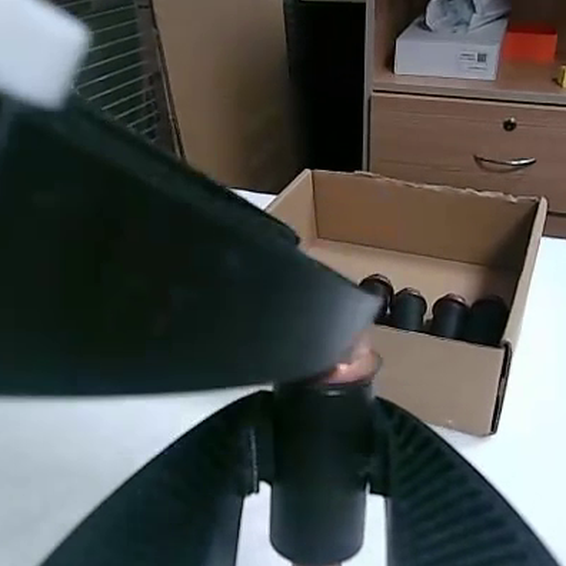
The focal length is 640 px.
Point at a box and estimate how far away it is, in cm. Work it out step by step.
Position in the image: (425, 53)
Edges: (396, 49), (499, 49)
Apparent span = 499 - 396 = 103 px
Real span ≈ 18.2 cm
Distance = focal length * real span / apparent span = 640 * 18.2 / 103 = 113.1 cm
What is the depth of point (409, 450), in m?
0.115
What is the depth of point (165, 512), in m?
0.096
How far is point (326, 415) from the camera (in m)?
0.116
